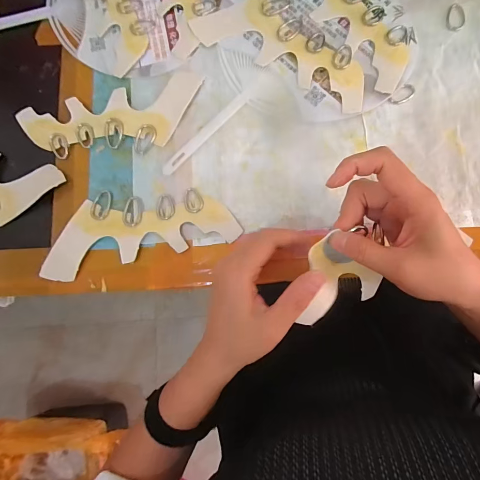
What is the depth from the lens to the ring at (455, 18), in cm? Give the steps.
Edges: (455, 2), (455, 31)
True size across the line of sight: about 3.1 cm
Size in the image = 31 - 2 = 29 px
Focal length: about 310 px
Distance = focal length * true size / size in the image = 310 * 3.1 / 29 = 33.1 cm
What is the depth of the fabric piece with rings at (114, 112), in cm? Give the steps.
Edges: (17, 122), (203, 80)
True size across the line of sight: about 21.6 cm
Size in the image = sqrt((203 - 17)^2 + (122 - 80)^2) = 191 px
Distance = focal length * true size / size in the image = 310 * 21.6 / 191 = 35.1 cm
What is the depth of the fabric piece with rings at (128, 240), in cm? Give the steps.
Edges: (38, 273), (240, 223)
True size across the line of sight: about 22.6 cm
Size in the image = sqrt((240 - 38)^2 + (273 - 223)^2) = 208 px
Distance = focal length * true size / size in the image = 310 * 22.6 / 208 = 33.7 cm
